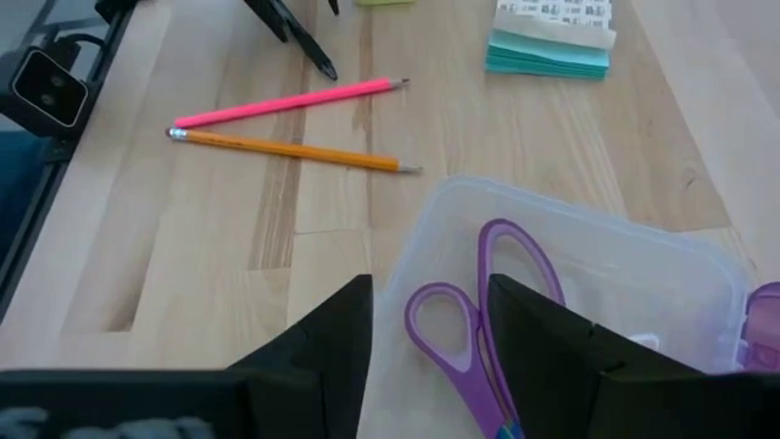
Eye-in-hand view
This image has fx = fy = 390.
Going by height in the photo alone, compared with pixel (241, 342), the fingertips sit higher.
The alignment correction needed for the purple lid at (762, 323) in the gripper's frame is 155mm to the right and 48mm down.
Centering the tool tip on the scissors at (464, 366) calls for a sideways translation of 23mm to the right.
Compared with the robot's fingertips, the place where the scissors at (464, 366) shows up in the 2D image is lower.
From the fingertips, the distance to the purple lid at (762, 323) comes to 170mm.
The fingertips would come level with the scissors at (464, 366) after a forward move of 51mm.
